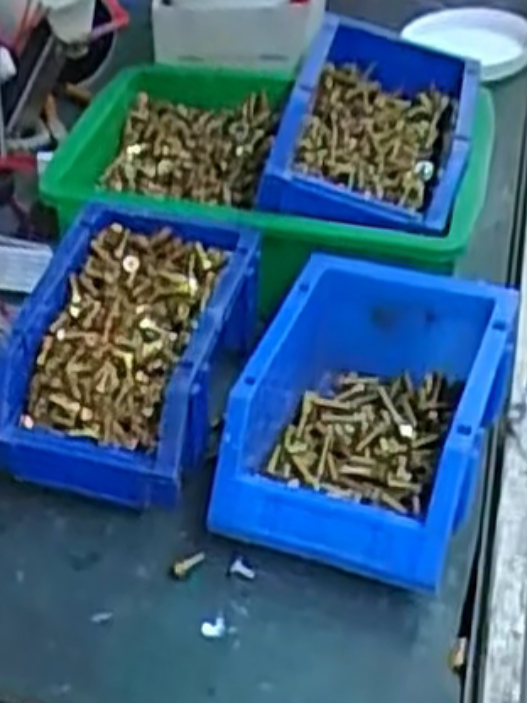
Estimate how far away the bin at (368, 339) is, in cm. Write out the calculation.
Opposite edges: (409, 269), (325, 564)
True span ~ 15.0 cm
Span in pixels = sqrt((409 - 325)**2 + (564 - 269)**2) = 307 px
Focal length ~ 1150 px
Distance from the camera = focal length * true span / span in pixels = 1150 * 15.0 / 307 = 56.2 cm
